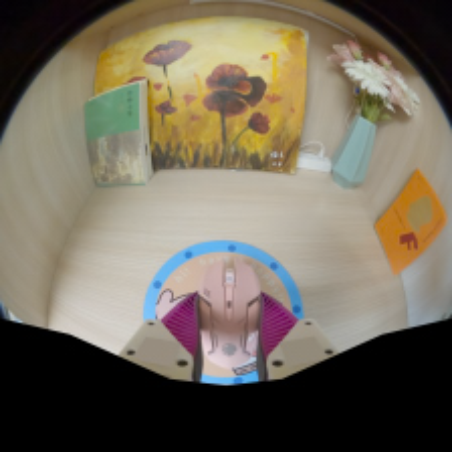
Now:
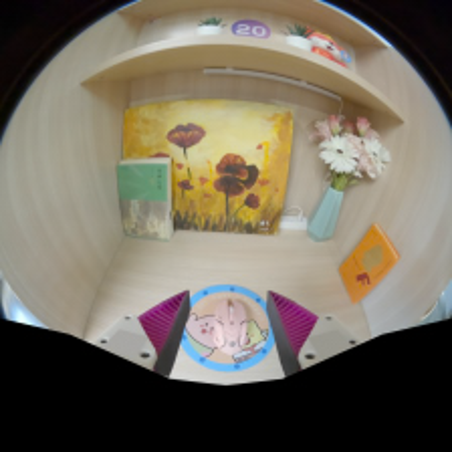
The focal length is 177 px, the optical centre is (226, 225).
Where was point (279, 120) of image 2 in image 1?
[287, 34]
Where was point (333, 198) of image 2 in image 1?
[365, 132]
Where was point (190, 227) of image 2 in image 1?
[175, 163]
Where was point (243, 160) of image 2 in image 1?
[243, 71]
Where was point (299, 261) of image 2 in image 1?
[327, 209]
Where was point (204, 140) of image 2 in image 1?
[190, 53]
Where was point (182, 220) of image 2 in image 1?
[163, 156]
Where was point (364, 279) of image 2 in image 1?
[410, 241]
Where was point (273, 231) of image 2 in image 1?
[289, 167]
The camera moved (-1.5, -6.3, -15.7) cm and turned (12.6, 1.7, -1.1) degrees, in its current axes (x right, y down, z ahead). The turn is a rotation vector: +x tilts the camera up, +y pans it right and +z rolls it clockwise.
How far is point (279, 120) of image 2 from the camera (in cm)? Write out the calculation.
In image 1: (287, 34)
Lens distortion: too large to triangulate
Depth by eye ≈ 39.5 cm
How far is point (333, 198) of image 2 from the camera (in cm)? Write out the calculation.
In image 1: (365, 132)
Lens distortion: too large to triangulate
Depth by eye ≈ 44.7 cm
